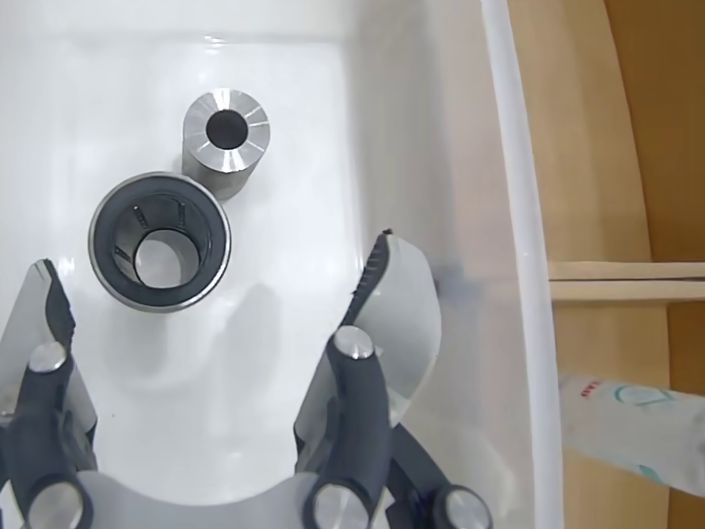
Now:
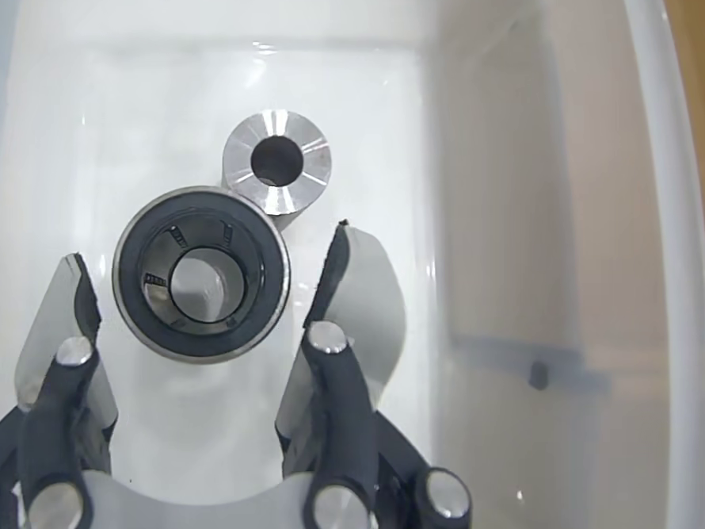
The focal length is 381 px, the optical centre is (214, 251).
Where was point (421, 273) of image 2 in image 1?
[350, 227]
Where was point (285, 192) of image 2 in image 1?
[235, 153]
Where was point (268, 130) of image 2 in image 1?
[218, 105]
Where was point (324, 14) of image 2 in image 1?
[263, 13]
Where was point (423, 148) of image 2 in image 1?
[349, 125]
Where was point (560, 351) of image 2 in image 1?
[448, 267]
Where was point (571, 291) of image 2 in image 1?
[452, 220]
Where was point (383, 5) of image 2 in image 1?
[311, 6]
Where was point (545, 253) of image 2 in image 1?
[435, 195]
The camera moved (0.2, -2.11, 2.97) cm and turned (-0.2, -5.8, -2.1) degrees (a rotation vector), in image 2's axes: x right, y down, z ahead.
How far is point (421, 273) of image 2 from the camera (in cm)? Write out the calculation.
In image 1: (350, 227)
Lens distortion: small
Without the rotation = (350, 227) rotated by (0.2, 5.8, 2.1) degrees = (396, 231)
Parallax in y = 231 - 273 = -42 px
Pixels from centre = 231 - 251 = -20 px
Depth = (focal length * move down - pixels from centre * move ahead) / parallax = (381 * (-2.11) - (-20) * 2.97) / (-42) = (-803.91 - (-59.4)) / (-42) = -744.51 / (-42) = 17.7 cm
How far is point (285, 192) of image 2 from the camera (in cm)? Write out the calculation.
In image 1: (235, 153)
Lens distortion: small
Without the rotation = (235, 153) rotated by (0.2, 5.8, 2.1) degrees = (278, 152)
Parallax in y = 152 - 192 = -40 px
Pixels from centre = 152 - 251 = -99 px
Depth = (focal length * move down - pixels from centre * move ahead) / parallax = (381 * (-2.11) - (-99) * 2.97) / (-40) = (-803.91 - (-294.03)) / (-40) = -509.88 / (-40) = 12.7 cm
